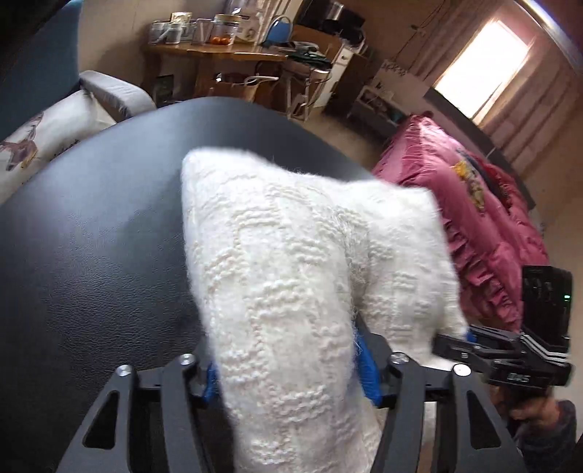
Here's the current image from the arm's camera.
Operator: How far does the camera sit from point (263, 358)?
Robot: 79 millimeters from the camera.
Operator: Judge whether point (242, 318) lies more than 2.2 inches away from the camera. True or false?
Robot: True
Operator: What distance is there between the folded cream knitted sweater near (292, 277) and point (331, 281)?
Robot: roughly 23 millimeters
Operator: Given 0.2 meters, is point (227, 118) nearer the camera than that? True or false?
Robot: False
